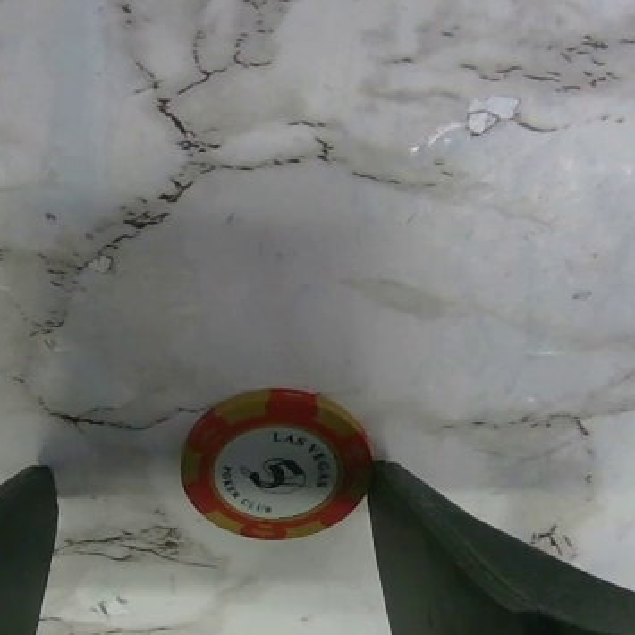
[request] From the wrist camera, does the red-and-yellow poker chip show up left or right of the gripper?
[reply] Right, no doubt.
